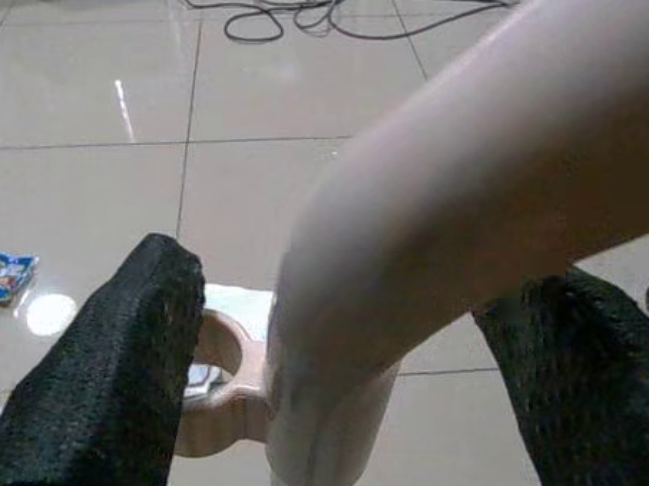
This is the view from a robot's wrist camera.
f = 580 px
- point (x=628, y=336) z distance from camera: 7.1 cm
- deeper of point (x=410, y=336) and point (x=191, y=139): point (x=191, y=139)
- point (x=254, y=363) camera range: 11.0 cm
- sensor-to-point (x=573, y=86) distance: 7.3 cm
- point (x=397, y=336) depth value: 7.1 cm
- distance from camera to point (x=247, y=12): 150.4 cm
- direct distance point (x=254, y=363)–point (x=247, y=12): 154.0 cm
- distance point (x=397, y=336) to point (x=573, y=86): 3.8 cm
